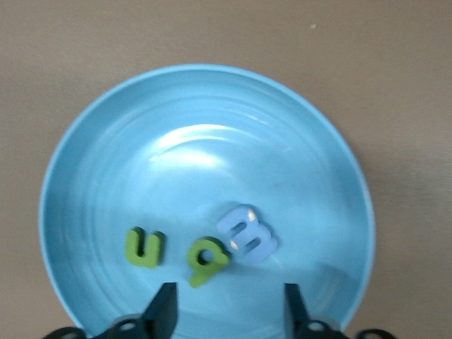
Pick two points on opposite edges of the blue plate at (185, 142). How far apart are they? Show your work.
Real size ≈ 19.8 cm
Opposite edges: (39, 222), (373, 222)
Size in the image = 373 − 39 = 334 px
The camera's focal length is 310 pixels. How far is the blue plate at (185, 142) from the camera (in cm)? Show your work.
Distance from the camera = focal length × real size ÷ size in the image = 310 × 19.8 ÷ 334 = 18.4 cm
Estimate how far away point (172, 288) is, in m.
0.151
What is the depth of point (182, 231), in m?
0.201
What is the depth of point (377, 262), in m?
0.202
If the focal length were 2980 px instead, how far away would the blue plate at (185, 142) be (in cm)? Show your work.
Distance from the camera = focal length × real size ÷ size in the image = 2980 × 19.8 ÷ 334 = 176.7 cm
